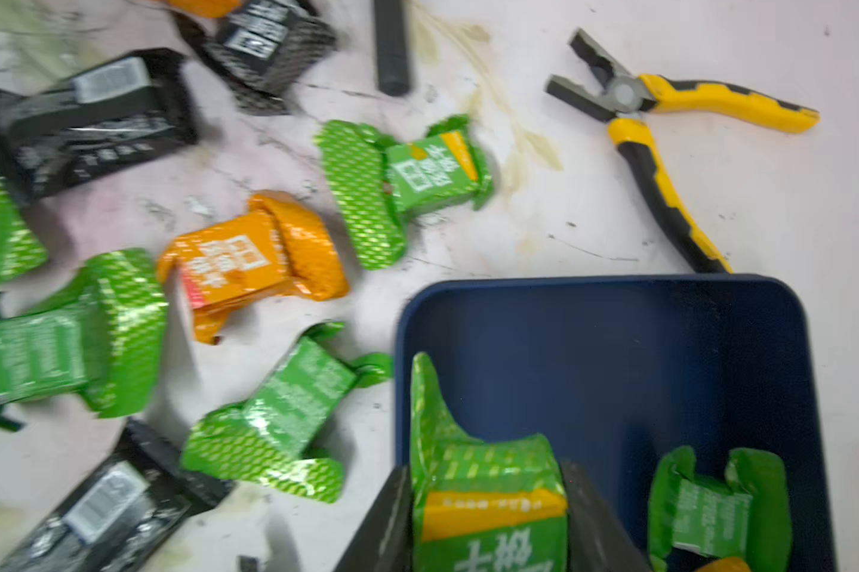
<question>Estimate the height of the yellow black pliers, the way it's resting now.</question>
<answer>1.8 centimetres.</answer>
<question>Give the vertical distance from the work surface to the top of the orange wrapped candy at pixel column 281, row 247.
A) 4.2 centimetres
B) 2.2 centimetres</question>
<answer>B) 2.2 centimetres</answer>
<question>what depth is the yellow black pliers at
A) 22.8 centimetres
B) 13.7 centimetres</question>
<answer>A) 22.8 centimetres</answer>
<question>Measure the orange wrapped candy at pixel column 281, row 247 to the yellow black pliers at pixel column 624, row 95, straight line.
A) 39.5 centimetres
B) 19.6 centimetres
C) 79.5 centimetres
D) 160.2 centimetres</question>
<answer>B) 19.6 centimetres</answer>
